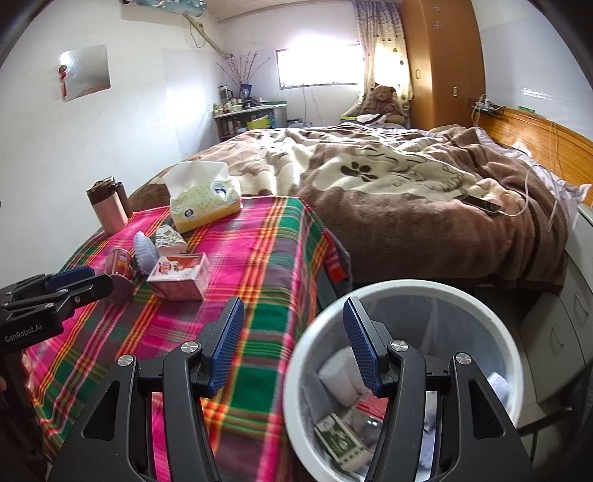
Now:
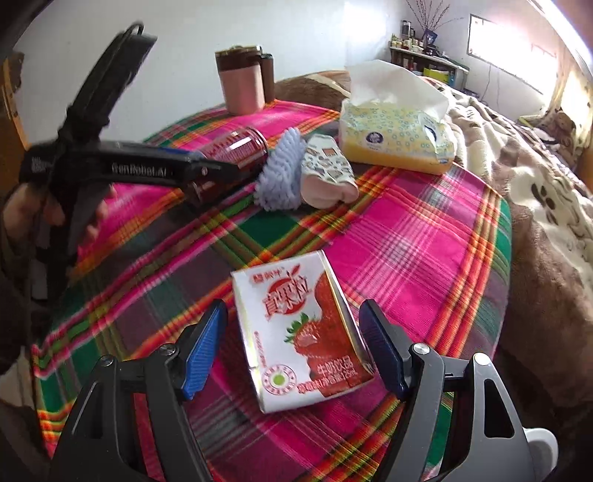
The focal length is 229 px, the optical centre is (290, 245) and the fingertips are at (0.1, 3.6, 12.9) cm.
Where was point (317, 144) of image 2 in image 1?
[160, 232]
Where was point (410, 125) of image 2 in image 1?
[205, 195]
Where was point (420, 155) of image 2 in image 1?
[216, 208]
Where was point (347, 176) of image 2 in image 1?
[178, 239]
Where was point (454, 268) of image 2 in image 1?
[248, 250]
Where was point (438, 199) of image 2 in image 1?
[237, 224]
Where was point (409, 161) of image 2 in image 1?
[213, 215]
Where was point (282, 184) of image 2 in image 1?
[150, 256]
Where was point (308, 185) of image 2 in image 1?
[160, 253]
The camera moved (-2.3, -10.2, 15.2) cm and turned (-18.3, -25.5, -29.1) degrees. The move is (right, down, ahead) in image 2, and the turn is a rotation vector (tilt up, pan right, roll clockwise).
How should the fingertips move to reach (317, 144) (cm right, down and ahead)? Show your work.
Same point in image 1: (160, 232)
Lens distortion: too large to triangulate
Estimated depth ≈ 20.8 cm
Right of the camera ≈ 2.6 cm
Down from the camera ≈ -9.9 cm
From the fingertips = (right, down, depth) - fingertips = (2.6, -9.9, 20.8) - (0.1, 3.6, 12.9) = (2.5, -13.5, 7.9) cm
Between the fingers? no
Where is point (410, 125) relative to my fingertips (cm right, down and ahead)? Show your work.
Same point in image 1: (205, 195)
Lens distortion: too large to triangulate
Estimated depth ≈ 19.5 cm
Right of the camera ≈ 12.8 cm
Down from the camera ≈ -12.8 cm
From the fingertips = (right, down, depth) - fingertips = (12.8, -12.8, 19.5) - (0.1, 3.6, 12.9) = (12.7, -16.4, 6.6) cm
Between the fingers? no
